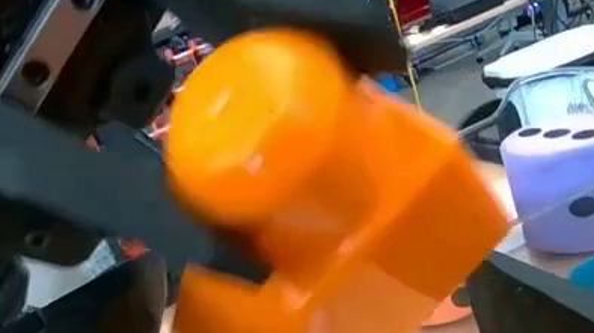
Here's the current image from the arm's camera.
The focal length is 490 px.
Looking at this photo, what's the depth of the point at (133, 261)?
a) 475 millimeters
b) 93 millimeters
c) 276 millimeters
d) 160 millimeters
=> b)
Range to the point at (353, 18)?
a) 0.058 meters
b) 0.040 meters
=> a)
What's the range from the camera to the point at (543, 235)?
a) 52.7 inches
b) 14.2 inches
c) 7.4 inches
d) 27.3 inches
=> b)
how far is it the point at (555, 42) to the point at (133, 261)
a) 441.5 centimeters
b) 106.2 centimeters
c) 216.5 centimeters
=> c)
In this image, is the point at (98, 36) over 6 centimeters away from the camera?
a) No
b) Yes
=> b)
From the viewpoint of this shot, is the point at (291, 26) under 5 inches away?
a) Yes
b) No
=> a)
